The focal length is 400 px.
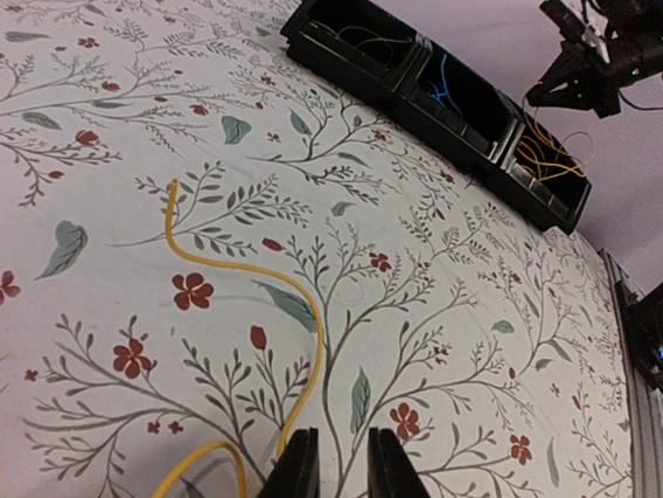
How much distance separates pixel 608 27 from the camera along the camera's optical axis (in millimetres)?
353

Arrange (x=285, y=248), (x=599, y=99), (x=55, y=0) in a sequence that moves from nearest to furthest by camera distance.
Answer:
(x=285, y=248)
(x=55, y=0)
(x=599, y=99)

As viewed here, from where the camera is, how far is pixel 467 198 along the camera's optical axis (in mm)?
347

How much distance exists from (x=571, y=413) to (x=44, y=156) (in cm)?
31.9

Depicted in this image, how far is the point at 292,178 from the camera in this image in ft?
0.721

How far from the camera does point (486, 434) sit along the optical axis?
0.531ft

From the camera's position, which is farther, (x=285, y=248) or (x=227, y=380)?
(x=285, y=248)

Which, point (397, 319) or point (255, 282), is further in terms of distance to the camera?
point (397, 319)

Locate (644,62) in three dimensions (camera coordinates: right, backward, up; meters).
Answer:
(0.357, -0.321, 0.212)

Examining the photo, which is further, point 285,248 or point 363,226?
point 363,226

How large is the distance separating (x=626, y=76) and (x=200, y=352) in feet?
1.610

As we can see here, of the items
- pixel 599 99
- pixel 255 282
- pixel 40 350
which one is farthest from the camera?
pixel 599 99

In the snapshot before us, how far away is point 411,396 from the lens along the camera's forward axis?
0.157 metres

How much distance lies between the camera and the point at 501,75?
1.856ft

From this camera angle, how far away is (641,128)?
0.473 m

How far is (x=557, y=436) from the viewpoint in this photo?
18.5 cm

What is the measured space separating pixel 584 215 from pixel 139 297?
0.665m

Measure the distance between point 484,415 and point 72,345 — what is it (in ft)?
0.569

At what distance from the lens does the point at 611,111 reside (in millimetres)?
365

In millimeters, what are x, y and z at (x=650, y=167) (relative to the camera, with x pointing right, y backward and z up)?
(509, -485, 128)

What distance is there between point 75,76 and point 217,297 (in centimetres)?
15.9

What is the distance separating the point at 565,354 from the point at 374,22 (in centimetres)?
42.8

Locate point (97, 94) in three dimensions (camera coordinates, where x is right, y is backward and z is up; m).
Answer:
(-0.128, -0.180, 0.083)
